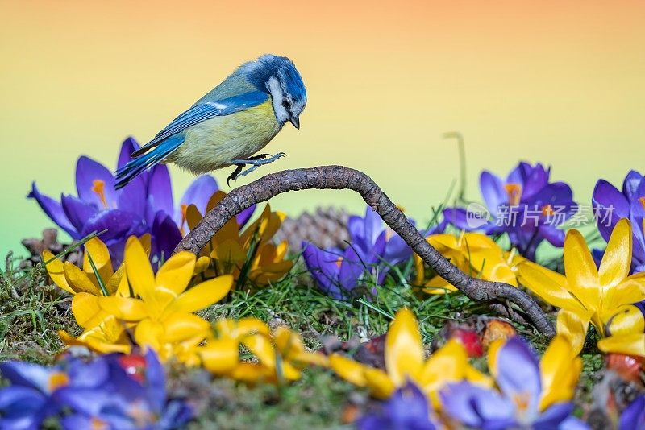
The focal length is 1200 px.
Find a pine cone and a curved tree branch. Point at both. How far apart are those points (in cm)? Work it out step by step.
Pine cone: pixel (316, 229), depth ≈ 76.4 cm
Curved tree branch: pixel (384, 211), depth ≈ 50.5 cm
Offset in the image plane ≈ 3.2 cm
Depth offset = 76.4 - 50.5 = 25.9 cm
Total distance = √(offset in the image plane² + depth offset²) = √(3.2² + 25.9²) = 26.1 cm
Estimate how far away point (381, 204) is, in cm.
50.5
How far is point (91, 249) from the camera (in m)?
0.52
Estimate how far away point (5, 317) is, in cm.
53.7
